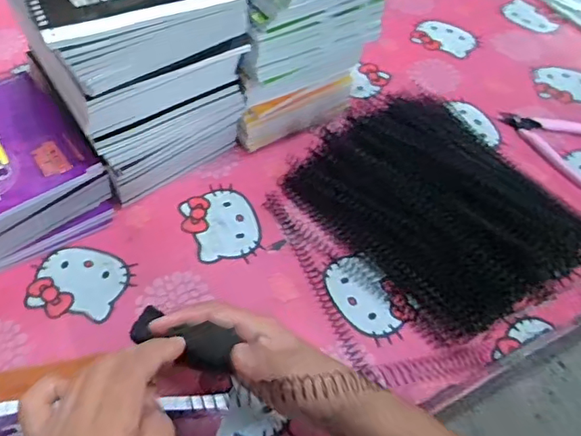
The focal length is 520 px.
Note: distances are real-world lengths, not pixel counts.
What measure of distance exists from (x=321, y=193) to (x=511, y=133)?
0.854ft

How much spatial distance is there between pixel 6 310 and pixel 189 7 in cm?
30.6

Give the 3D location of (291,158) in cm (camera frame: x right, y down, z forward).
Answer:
(0.0, -6.2, 54.0)

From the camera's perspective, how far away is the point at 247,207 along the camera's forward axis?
1.770ft

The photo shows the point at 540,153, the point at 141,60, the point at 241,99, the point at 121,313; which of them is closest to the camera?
the point at 141,60

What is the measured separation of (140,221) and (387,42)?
426mm

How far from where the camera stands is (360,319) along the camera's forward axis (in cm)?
50.3

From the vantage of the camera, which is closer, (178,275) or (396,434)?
(396,434)

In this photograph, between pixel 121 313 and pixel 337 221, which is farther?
pixel 337 221

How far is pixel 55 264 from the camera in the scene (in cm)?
46.8

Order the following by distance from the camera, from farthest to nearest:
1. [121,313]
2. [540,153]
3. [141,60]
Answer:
1. [540,153]
2. [121,313]
3. [141,60]

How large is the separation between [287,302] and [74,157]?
23.3cm

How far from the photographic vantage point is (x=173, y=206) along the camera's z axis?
0.527 metres

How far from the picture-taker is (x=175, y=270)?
490 millimetres

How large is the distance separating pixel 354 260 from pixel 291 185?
97 mm

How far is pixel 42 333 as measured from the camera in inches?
17.09

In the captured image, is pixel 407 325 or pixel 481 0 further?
pixel 481 0

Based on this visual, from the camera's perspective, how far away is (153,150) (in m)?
0.481

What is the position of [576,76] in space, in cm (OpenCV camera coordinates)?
(36.6, -18.9, 73.6)

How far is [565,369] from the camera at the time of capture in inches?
57.55

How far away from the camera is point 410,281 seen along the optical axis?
51.3 cm

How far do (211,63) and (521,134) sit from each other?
0.397m

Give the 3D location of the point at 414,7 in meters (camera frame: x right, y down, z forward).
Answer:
(0.179, -0.309, 0.775)
